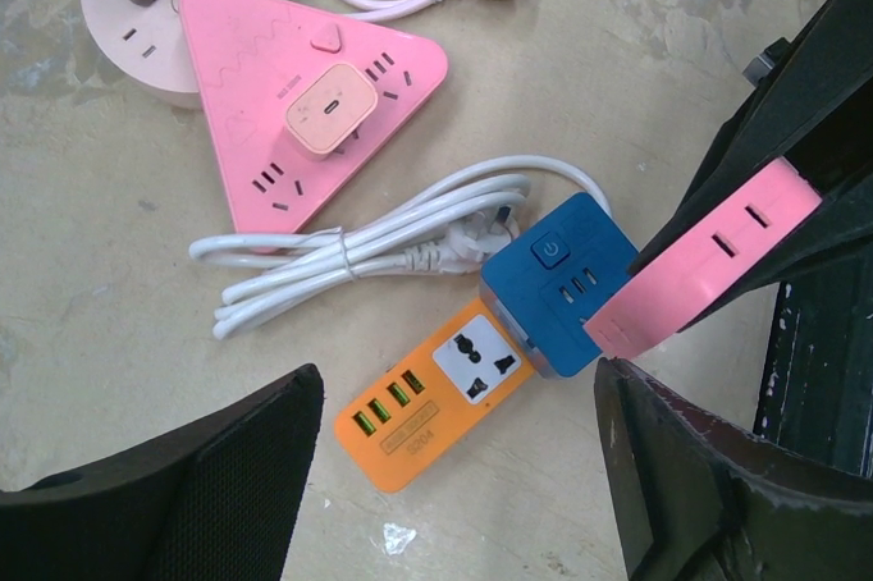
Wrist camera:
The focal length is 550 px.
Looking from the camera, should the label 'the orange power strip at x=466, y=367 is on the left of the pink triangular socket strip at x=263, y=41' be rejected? yes
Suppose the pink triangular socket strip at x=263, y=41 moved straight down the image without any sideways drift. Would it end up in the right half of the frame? no
